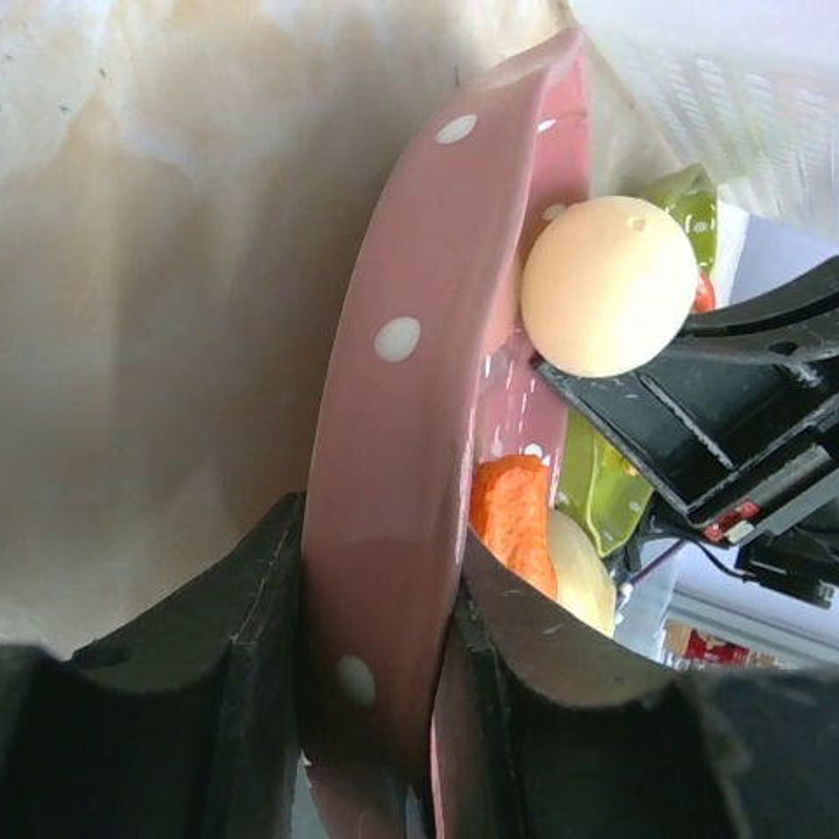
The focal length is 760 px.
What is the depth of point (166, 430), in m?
0.14
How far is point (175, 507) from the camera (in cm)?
14.7
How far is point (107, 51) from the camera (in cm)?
10.9
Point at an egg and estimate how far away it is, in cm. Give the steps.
Location: (610, 261)
Opposite edges: (544, 357), (668, 215)
Size in pixels = √((668 - 544)² + (357 - 215)²) = 189 px
Real size ≈ 5.2 cm
Distance from the camera = focal length × real size / size in pixels = 760 × 5.2 / 189 = 20.9 cm
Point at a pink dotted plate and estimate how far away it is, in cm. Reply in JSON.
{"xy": [436, 402], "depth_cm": 10.1}
